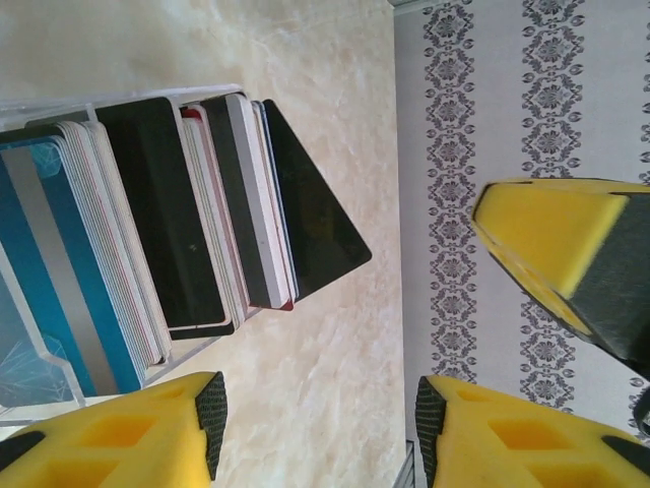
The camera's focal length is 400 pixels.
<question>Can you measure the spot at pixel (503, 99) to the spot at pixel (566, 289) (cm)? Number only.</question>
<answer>52.4</answer>
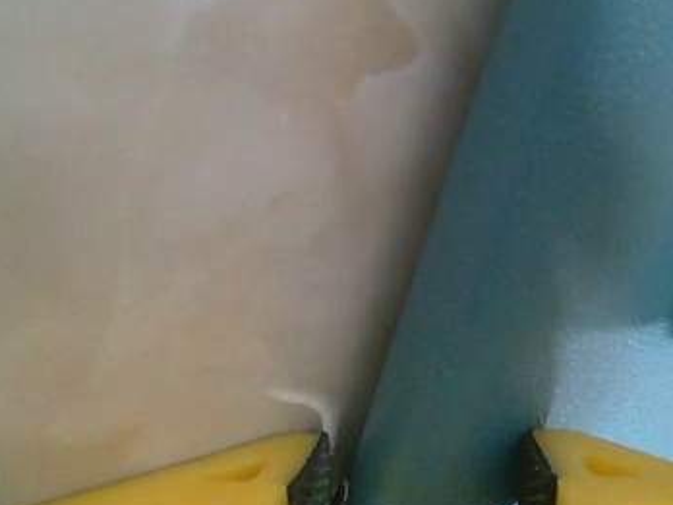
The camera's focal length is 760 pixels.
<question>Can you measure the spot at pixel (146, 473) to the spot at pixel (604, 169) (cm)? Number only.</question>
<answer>5.5</answer>
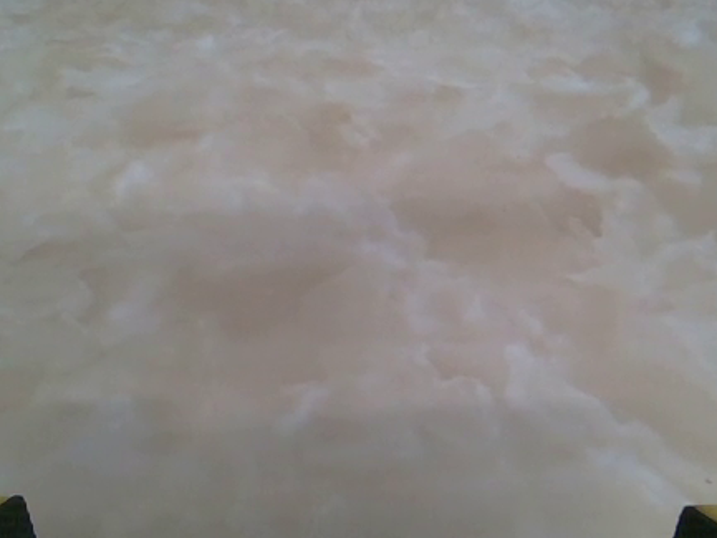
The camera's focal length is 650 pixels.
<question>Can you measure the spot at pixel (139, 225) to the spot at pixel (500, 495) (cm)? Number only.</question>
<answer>13.6</answer>
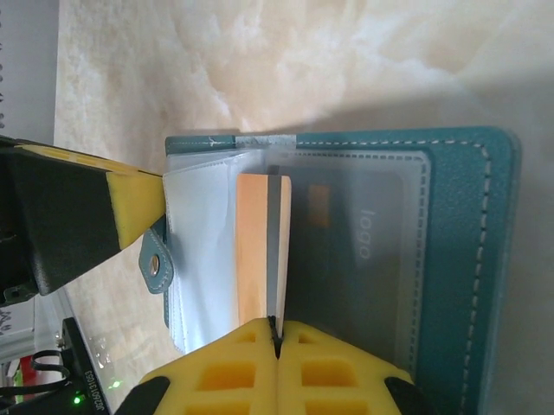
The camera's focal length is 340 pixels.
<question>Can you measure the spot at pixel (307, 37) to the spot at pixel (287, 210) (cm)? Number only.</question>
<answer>5.7</answer>
